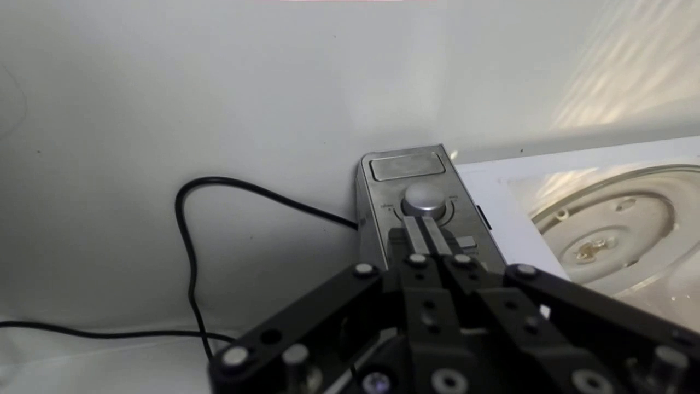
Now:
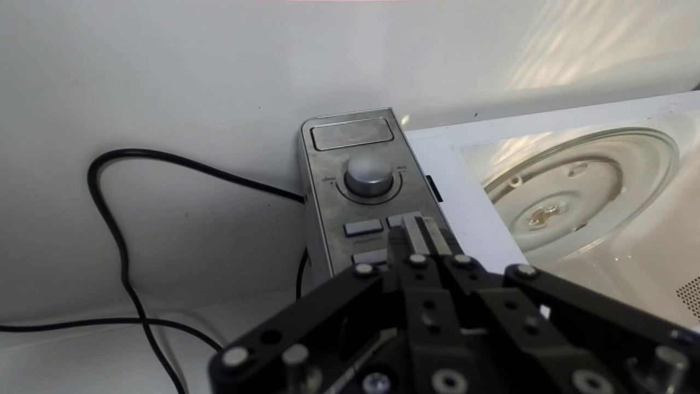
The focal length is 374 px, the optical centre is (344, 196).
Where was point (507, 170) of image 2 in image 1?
[554, 203]
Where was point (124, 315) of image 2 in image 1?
[187, 328]
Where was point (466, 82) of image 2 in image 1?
[512, 121]
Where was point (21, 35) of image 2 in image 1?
[145, 85]
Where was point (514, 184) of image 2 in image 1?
[560, 216]
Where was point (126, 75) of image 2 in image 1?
[219, 116]
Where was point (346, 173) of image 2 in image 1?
[403, 200]
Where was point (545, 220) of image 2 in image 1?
[594, 254]
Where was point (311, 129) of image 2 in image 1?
[370, 162]
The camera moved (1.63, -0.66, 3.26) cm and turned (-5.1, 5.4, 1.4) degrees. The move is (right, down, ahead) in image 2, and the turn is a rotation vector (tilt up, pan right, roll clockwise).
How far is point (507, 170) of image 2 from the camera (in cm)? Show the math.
In image 1: (554, 203)
Lens distortion: small
With the camera's turn undone = (554, 203) rotated by (5.1, -5.4, -1.4) degrees = (510, 166)
Parallax in y = 166 - 170 = -4 px, too small to triangulate
Depth by eye ≈ 35.3 cm
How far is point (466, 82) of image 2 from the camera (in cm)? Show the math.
In image 1: (512, 121)
Lens distortion: small
With the camera's turn undone = (512, 121) rotated by (5.1, -5.4, -1.4) degrees = (472, 85)
Parallax in x = 472 - 466 = 6 px, too small to triangulate
Depth by eye ≈ 32.3 cm
